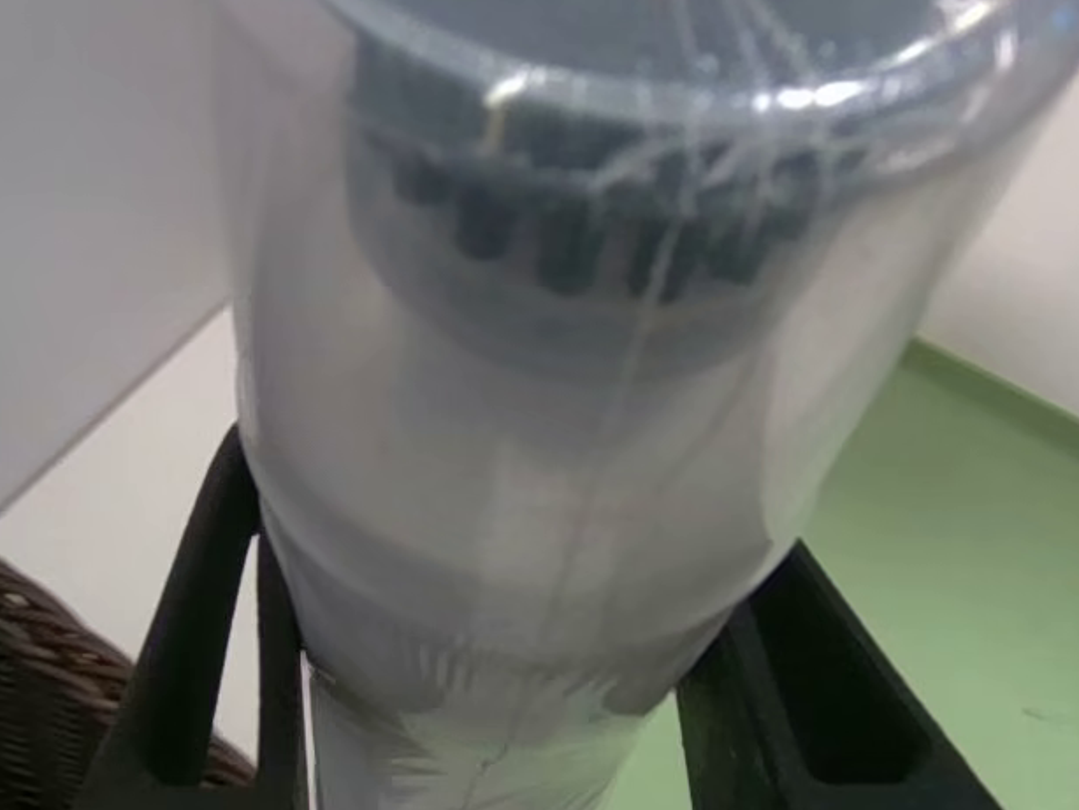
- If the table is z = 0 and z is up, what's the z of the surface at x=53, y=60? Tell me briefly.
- Relative to the table, the height of the surface at x=53, y=60 is 14.5 cm.
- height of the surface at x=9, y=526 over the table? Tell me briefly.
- Relative to the table, the height of the surface at x=9, y=526 is 0.0 cm.
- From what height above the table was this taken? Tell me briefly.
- The camera is 34.9 cm above the table.
